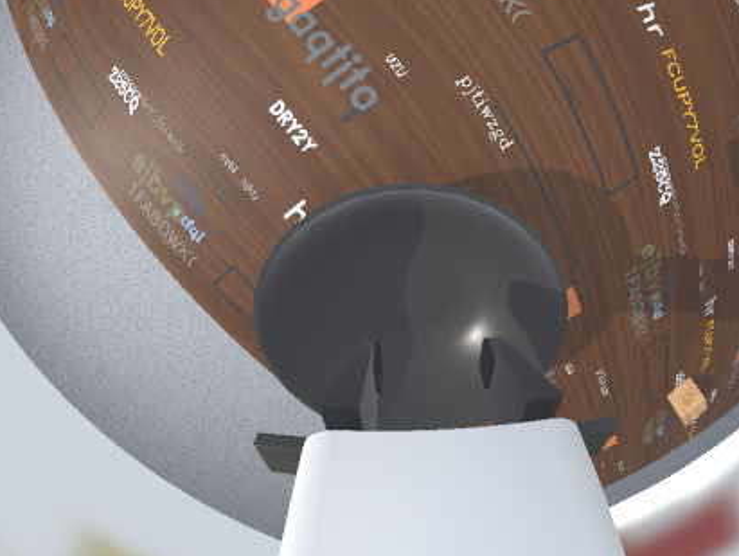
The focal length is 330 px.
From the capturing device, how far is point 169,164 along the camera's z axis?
7.35 inches

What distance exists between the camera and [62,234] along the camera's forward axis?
133.1cm

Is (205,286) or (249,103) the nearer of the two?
(249,103)

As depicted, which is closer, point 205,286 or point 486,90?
point 486,90

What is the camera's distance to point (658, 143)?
141 millimetres

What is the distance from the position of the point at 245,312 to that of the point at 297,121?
0.146 meters

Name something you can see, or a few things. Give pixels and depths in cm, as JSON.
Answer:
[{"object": "block", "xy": [687, 402], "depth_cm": 22.5}, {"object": "bowl", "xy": [409, 299], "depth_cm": 21.6}]

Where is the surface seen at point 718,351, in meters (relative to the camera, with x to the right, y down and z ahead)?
(0.413, 0.085, 0.217)

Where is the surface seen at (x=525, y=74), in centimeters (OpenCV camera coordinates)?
(8.4, -11.4, 14.1)

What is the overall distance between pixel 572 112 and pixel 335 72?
0.451 ft

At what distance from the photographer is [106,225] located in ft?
4.181

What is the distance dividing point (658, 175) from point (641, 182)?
0.018 metres

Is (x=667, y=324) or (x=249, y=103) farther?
(x=667, y=324)

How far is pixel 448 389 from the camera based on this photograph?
21.3 cm

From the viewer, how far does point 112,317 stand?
1587 mm

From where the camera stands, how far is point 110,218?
1.253m

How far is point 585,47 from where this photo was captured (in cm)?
12.5

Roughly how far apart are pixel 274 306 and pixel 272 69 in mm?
136
